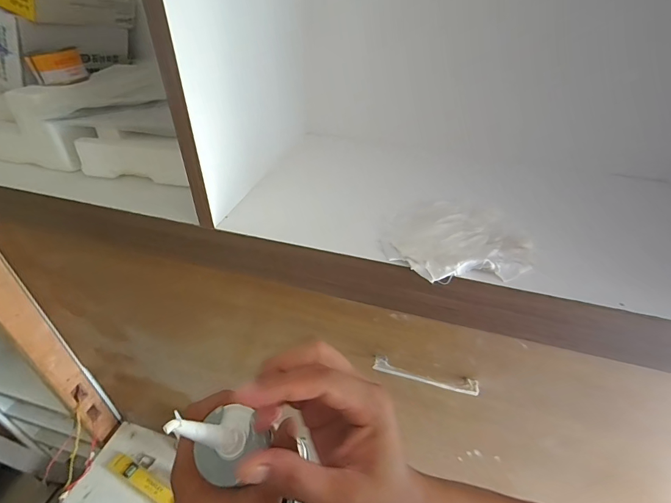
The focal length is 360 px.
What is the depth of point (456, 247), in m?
0.462
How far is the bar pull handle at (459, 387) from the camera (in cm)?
67.0
